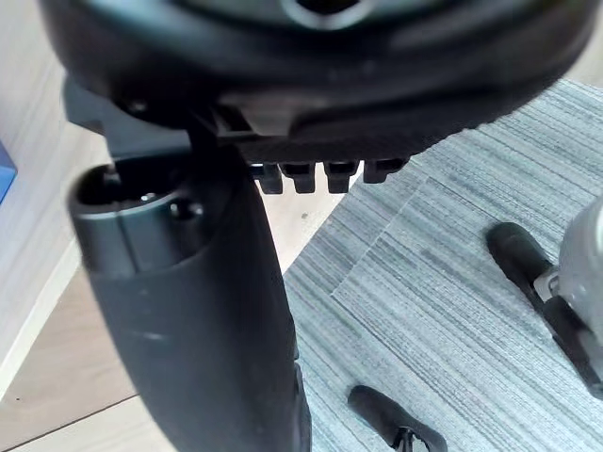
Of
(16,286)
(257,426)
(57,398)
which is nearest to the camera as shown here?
(257,426)

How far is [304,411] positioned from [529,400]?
0.597m

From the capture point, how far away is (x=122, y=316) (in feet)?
0.175

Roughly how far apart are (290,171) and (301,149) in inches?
1.33

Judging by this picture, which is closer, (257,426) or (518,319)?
(257,426)

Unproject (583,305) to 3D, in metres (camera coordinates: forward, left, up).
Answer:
(0.270, -0.266, -0.073)

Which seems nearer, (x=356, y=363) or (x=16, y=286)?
(x=16, y=286)

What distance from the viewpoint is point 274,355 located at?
0.074 metres

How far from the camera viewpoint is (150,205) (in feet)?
0.152

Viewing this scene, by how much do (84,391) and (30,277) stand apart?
307 mm

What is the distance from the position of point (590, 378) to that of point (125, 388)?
65.9cm

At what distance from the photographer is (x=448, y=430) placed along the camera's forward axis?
0.529 meters

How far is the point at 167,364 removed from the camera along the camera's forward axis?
0.057 meters

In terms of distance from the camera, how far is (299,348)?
25.35 inches

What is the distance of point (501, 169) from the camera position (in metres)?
0.546

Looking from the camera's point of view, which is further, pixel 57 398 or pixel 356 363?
pixel 356 363

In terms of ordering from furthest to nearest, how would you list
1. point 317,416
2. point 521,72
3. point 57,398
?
point 317,416
point 57,398
point 521,72

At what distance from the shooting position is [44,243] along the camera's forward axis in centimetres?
24.2

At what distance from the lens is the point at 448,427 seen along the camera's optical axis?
529 mm

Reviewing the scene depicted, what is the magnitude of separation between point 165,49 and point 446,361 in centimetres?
64.0

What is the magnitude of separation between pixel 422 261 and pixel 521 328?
20.0cm

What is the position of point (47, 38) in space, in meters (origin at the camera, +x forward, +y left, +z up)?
(0.279, 0.263, 0.194)

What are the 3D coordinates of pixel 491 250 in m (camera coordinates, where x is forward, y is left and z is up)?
(0.534, -0.344, -0.038)
